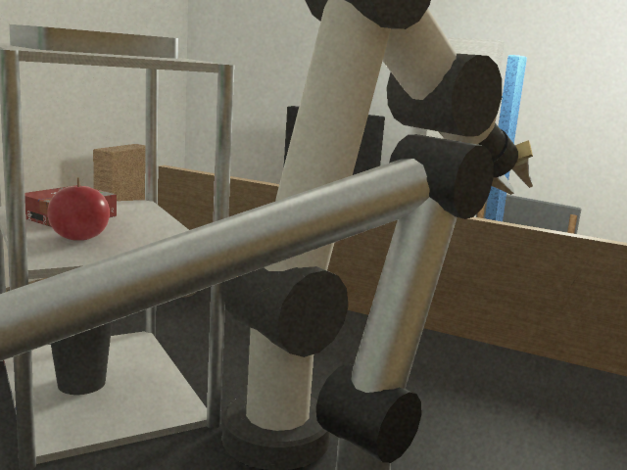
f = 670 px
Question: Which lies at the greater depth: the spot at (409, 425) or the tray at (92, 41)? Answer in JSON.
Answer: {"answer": "tray at (92, 41)"}

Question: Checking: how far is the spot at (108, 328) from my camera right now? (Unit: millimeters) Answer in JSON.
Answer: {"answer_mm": 801}

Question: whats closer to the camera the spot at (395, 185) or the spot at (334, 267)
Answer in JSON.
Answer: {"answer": "spot at (395, 185)"}

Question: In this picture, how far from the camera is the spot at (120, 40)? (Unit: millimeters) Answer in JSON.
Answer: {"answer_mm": 691}

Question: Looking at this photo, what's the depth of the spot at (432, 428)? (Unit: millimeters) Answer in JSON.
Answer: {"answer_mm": 796}

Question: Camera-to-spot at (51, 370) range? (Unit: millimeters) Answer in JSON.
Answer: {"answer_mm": 856}

